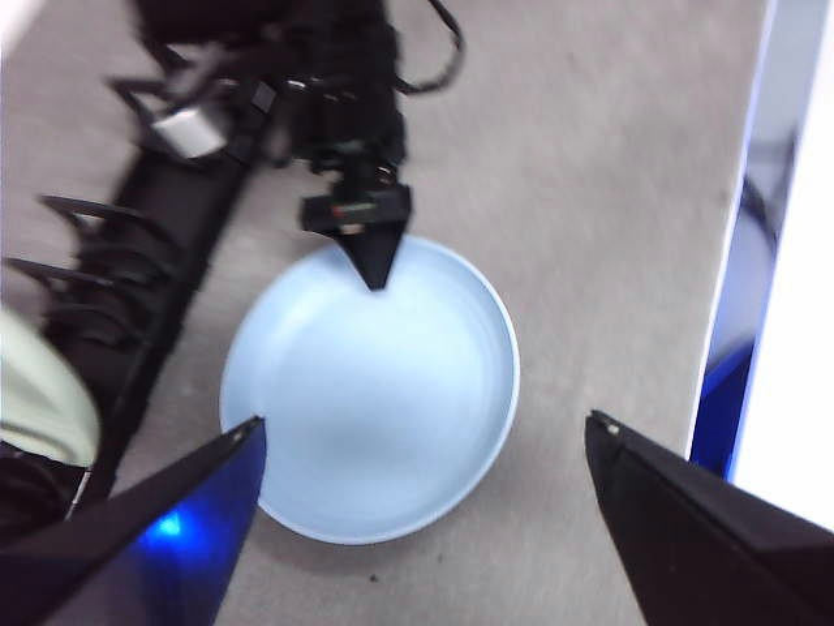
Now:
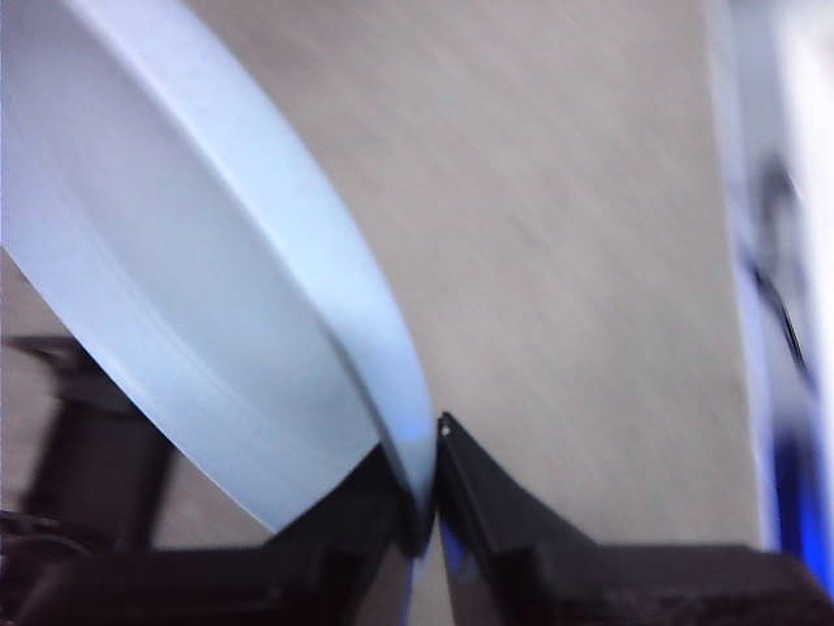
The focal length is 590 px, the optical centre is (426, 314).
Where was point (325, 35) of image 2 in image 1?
out of view
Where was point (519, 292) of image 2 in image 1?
[560, 106]
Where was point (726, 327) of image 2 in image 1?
[726, 151]
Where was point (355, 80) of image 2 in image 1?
out of view
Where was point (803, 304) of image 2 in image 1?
[792, 143]
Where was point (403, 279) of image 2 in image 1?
[461, 85]
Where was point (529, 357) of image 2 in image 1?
[558, 158]
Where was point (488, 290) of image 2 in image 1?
[534, 101]
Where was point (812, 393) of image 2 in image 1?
[782, 209]
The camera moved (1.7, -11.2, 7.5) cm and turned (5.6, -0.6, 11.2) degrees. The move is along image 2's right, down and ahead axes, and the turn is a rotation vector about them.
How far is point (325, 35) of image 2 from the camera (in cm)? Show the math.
Match in image 1: out of view, so can't triangulate
Estimated depth ≈ 52.6 cm
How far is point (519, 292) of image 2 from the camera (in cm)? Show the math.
Match in image 1: (560, 106)
Lens distortion: small
Without the rotation = (560, 106) rotated by (-5.6, 0.6, -11.2) degrees = (526, 146)
Parallax in y = 146 − 292 = -146 px
Pixels from centre = 146 − 314 = -168 px
Depth = (focal length × move down − pixels from centre × move ahead) / parallax = (590 × (-11.2) − (-168) × 7.5) / (-146) = (-6608 − (-1260)) / (-146) = -5348 / (-146) = 36.6 cm
